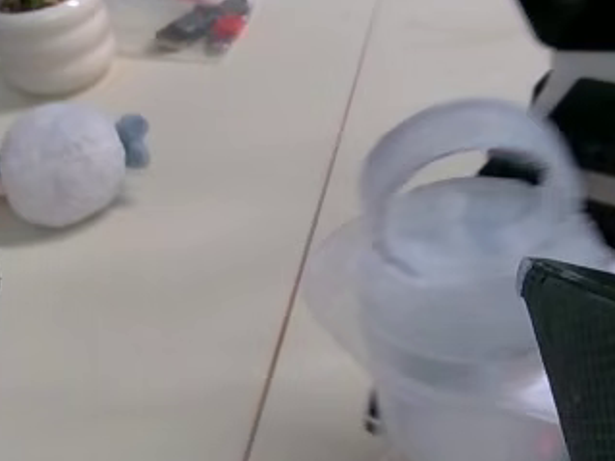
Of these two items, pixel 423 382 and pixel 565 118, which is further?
pixel 565 118

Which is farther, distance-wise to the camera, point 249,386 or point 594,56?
point 249,386

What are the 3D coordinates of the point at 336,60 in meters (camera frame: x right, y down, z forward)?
(0.021, -0.130, 0.594)

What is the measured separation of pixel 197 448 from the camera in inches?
13.23

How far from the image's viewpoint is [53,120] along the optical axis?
17.53 inches

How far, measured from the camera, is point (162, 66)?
0.613 m

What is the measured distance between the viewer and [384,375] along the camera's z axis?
0.507 feet

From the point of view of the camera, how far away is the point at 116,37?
0.631 meters

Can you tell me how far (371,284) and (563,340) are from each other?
0.055 metres

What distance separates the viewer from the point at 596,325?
89 millimetres

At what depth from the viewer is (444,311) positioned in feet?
0.462

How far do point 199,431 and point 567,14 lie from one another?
0.240 metres

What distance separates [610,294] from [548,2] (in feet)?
0.359

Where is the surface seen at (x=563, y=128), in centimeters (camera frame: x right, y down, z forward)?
(5.9, -2.4, 18.9)

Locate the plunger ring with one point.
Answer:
[467,157]

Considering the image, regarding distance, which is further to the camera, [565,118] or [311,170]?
[311,170]

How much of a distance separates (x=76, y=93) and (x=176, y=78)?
0.082 metres

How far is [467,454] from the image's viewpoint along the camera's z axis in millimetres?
162
